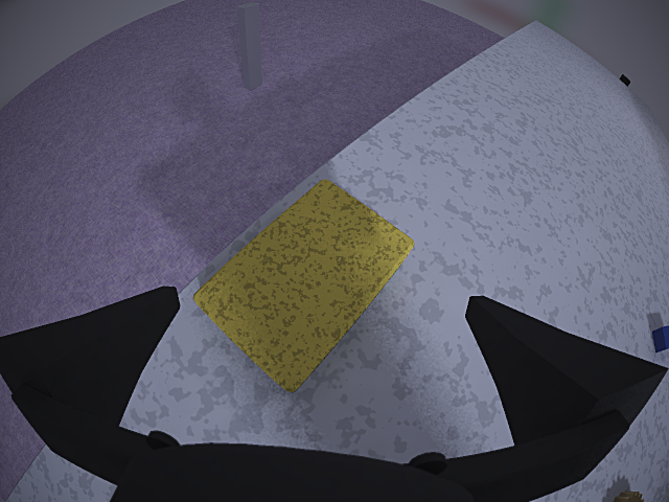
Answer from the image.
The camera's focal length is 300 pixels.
Operator: What horizontal-and-vertical displacement aligns the gripper with the block located at (660, 338)?
Robot: That's 34 centimetres right and 9 centimetres down.
Operator: How far laterally do the gripper fingers have to travel to be aligned with the sponge located at (304, 281)?
Robot: Close to 1 centimetre left.
Operator: What's the along-axis gap between the gripper tips and the sponge located at (304, 281)?
Robot: 5 centimetres more.
